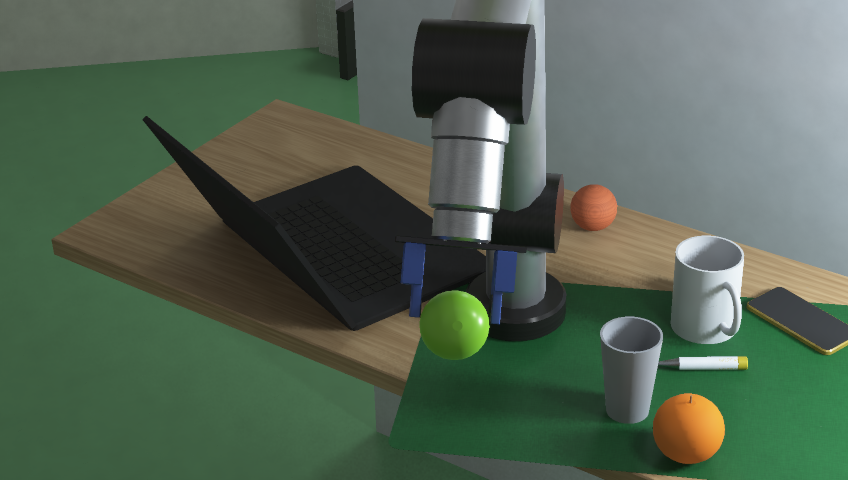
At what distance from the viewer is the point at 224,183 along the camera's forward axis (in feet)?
6.578

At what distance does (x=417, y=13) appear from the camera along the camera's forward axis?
8.839ft

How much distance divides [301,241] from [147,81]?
2.569m

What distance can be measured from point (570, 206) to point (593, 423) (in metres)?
0.446

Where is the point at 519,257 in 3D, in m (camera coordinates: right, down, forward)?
(0.121, 0.022, 2.005)

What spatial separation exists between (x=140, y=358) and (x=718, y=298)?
1.836m

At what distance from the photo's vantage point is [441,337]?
1.543 meters

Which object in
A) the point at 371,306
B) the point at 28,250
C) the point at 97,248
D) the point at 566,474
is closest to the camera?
the point at 371,306

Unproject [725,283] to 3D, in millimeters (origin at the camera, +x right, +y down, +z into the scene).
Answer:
(377, 54, 1978)

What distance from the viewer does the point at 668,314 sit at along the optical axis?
6.851ft

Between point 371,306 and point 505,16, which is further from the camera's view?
point 371,306

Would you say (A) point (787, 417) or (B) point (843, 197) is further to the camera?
(B) point (843, 197)

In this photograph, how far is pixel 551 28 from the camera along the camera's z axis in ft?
8.352

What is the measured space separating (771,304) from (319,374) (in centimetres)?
154.3

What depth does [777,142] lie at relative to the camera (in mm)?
2400

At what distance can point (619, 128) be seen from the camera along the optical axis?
8.398ft

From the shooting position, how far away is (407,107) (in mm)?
2808
